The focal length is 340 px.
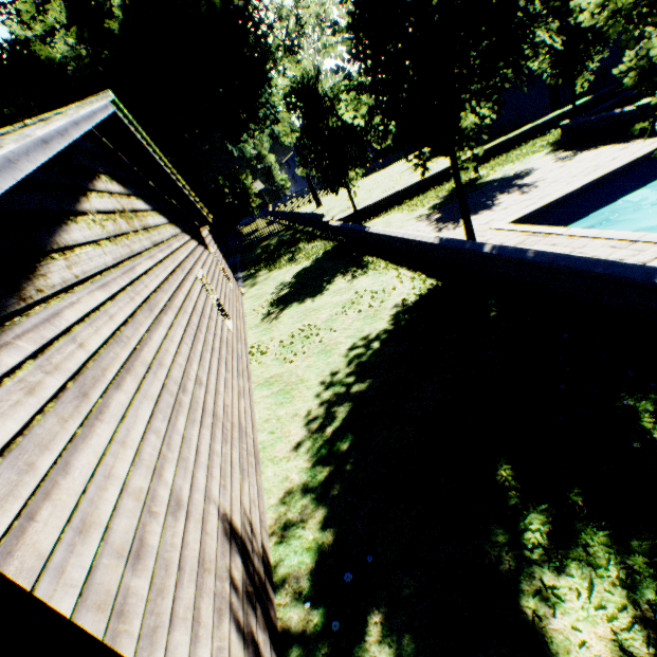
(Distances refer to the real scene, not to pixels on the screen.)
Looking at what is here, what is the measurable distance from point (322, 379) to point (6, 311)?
527 cm

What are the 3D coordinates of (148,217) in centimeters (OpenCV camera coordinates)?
(-333, -206, 631)

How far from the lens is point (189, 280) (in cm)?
696

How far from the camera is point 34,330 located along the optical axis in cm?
217

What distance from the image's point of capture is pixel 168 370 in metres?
3.81

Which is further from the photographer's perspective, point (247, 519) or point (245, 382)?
point (245, 382)

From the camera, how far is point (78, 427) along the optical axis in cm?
212

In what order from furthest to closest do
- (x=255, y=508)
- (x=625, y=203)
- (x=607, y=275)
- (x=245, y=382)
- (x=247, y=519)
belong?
(x=625, y=203) → (x=245, y=382) → (x=607, y=275) → (x=255, y=508) → (x=247, y=519)

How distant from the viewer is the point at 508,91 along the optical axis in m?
27.9

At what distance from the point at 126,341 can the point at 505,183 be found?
15.8 meters

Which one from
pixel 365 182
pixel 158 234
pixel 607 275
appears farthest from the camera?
pixel 365 182

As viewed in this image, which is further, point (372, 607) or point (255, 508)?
point (255, 508)

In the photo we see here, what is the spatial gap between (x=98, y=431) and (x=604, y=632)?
3.85m

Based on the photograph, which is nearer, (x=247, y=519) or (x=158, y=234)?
(x=247, y=519)

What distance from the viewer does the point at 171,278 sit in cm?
577

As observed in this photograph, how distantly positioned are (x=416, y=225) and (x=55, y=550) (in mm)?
14524

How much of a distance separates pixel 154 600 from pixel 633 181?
1537 centimetres

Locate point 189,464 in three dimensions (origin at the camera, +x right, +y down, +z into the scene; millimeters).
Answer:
(-1314, 1293, 3215)

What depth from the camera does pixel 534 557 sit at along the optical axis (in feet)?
9.70

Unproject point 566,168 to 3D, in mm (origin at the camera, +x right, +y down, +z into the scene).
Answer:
(8883, -5965, 12595)

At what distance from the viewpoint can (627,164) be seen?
1056 centimetres

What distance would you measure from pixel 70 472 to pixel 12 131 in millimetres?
1880

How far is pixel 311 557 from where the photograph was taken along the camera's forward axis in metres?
3.77
